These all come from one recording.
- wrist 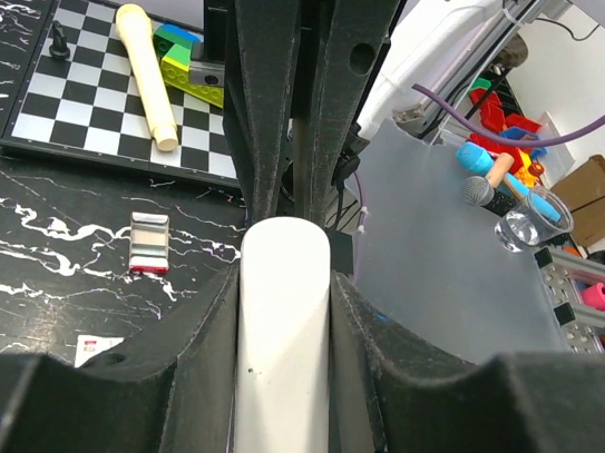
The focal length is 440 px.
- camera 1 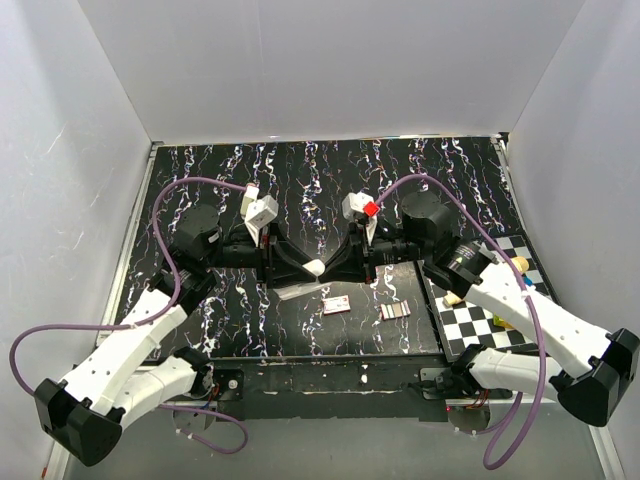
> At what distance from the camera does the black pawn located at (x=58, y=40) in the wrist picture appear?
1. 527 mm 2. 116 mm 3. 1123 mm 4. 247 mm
1. 527 mm
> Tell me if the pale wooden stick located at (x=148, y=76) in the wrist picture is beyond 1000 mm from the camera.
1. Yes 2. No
2. No
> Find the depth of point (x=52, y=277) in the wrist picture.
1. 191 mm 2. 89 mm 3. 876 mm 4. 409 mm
4. 409 mm
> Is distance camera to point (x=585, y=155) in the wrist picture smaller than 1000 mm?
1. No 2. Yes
1. No
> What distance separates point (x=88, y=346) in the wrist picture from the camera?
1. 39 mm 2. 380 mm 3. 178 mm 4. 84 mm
2. 380 mm
